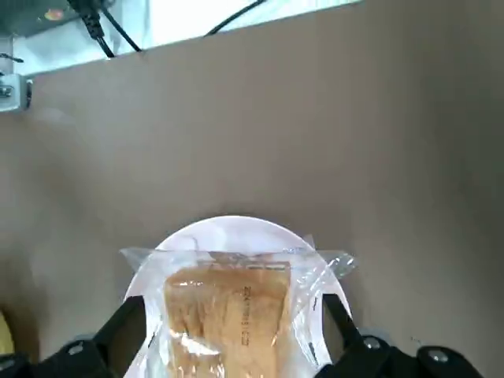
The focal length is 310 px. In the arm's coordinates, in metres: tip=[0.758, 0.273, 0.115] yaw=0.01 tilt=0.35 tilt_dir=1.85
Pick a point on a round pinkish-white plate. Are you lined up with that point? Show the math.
Round pinkish-white plate: pixel (240, 234)
Going straight down, the gripper lands at: (244, 290)
Offset right in the image: about -0.012 m
Offset up in the image: about 0.040 m
Image right, in the arm's axes = (cos(yaw), sin(yaw)) = (cos(0.01), sin(0.01)) = (1.000, 0.010)
Image up, in the arm's axes = (-sin(yaw), cos(yaw)) = (-0.010, 1.000)
Move = offset right * image right + offset up * image up = -0.012 * (1.000, 0.010) + 0.040 * (-0.010, 1.000) = (-0.012, 0.040) m
New position = tip + move = (0.758, 0.273) + (-0.012, 0.040) = (0.746, 0.313) m
Length of the move = sqrt((-0.012)^2 + 0.040^2) = 0.042 m
Lined up (within 0.02 m)? 0.042 >= 0.02, so no
